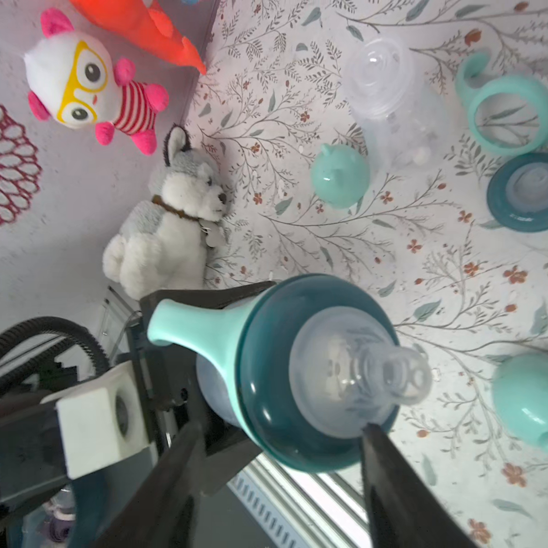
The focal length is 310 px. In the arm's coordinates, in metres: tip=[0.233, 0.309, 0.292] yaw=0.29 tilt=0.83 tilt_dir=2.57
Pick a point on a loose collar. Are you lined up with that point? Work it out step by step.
Loose collar: at (533, 192)
Where the gripper would land, going straight down: (437, 352)
Error right in the picture ≈ 0.085 m
Error up in the picture ≈ 0.133 m
Picture right, in the arm's axes = (cos(yaw), sin(yaw)) = (cos(0.29), sin(0.29)) = (0.958, 0.286)
Picture up, in the arm's axes = (-sin(yaw), cos(yaw)) = (-0.286, 0.958)
Move = error right * picture right + error up * picture up = 0.085 * (0.958, 0.286) + 0.133 * (-0.286, 0.958) = (0.043, 0.152) m
Target = tip + move = (0.233, 0.309) + (0.043, 0.152) = (0.276, 0.461) m
Distance to move = sqrt(0.043^2 + 0.152^2) = 0.158 m
Lined up (within 0.02 m)? 0.158 >= 0.02, so no
